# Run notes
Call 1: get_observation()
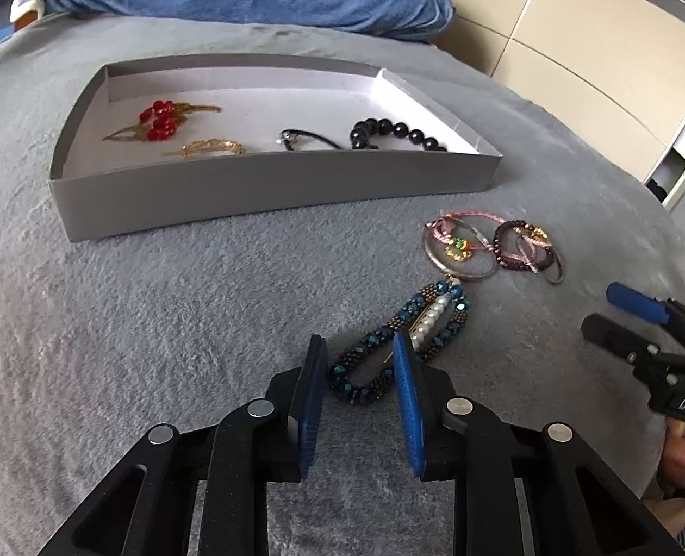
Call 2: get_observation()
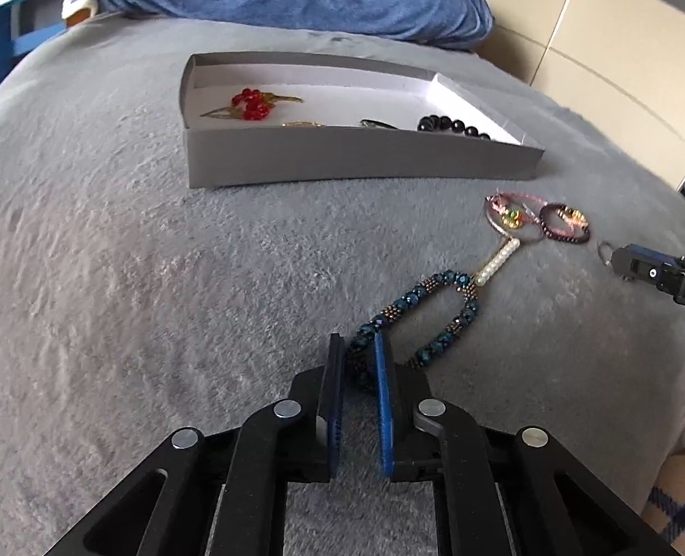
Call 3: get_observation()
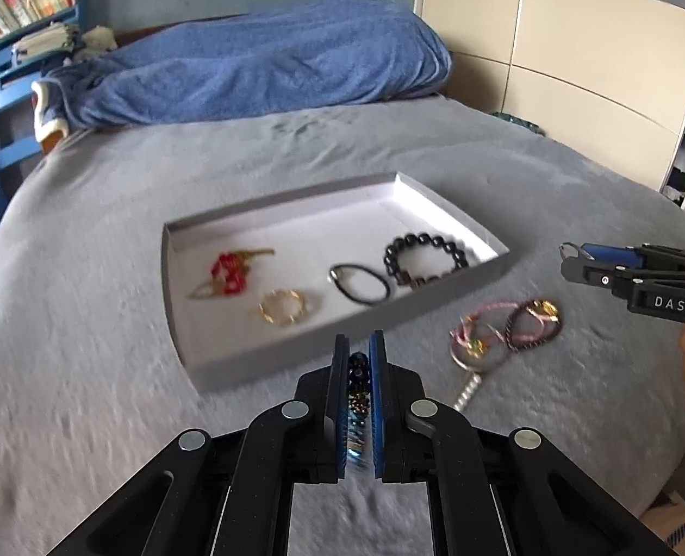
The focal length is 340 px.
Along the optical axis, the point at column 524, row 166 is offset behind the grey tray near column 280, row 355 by 35.6 cm.
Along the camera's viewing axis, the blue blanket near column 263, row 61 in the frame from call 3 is 84.2 cm out.
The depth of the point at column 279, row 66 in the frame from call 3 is 86.1 cm.
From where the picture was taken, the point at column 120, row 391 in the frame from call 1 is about 9.3 cm away.
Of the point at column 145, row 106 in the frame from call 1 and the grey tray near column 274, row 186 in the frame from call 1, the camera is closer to the grey tray near column 274, row 186 in the frame from call 1.
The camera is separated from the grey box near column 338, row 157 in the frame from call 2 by 18.5 cm.
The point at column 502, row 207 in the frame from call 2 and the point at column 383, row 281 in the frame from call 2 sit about 12.3 cm from each other.
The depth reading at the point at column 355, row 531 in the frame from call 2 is 8.0 cm.
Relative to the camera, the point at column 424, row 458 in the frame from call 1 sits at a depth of 6.1 cm.
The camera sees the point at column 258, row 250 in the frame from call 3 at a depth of 33.4 cm.
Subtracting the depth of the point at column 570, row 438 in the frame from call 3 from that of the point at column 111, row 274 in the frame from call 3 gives 12.4 cm.
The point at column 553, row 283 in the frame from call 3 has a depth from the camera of 30.7 cm.
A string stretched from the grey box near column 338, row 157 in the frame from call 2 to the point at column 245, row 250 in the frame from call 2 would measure 8.0 cm.
